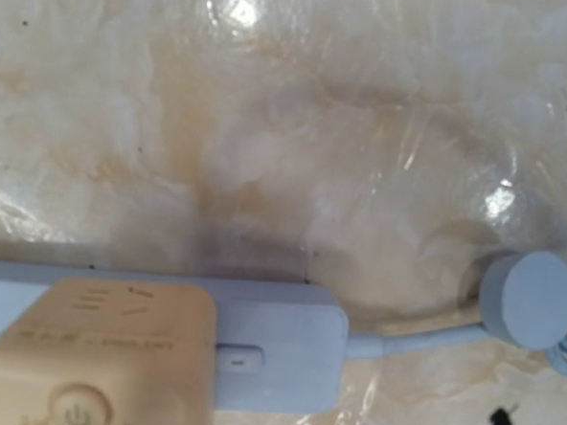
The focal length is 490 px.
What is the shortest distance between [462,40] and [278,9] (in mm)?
72

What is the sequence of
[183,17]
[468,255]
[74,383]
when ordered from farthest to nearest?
[468,255] → [183,17] → [74,383]

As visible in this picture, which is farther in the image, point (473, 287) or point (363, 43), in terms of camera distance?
point (473, 287)

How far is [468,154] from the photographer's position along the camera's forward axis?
186 millimetres

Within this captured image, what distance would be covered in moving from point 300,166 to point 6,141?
11.4cm

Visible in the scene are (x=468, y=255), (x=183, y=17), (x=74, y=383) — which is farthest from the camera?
(x=468, y=255)

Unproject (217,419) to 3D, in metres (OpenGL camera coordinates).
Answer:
(-0.028, -0.089, -0.200)

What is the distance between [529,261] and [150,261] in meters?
0.14

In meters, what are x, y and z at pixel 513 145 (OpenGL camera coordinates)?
(0.093, 0.027, -0.186)

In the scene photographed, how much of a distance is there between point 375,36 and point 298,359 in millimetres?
121

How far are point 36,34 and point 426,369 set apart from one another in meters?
0.21

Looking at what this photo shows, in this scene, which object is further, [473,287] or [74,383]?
[473,287]

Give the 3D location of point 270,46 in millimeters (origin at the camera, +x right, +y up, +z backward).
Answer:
(-5, 61, -173)

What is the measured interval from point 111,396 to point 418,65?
0.500 feet

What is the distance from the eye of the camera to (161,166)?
0.586ft

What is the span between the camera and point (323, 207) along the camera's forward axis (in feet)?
0.61

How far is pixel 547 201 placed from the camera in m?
0.19

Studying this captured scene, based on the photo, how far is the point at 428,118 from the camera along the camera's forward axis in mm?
182

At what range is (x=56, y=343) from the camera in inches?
4.22

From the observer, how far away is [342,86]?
0.583 feet

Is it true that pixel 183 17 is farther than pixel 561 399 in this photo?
No

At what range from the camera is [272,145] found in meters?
0.18

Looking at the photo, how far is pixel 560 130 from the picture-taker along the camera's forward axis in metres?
0.19
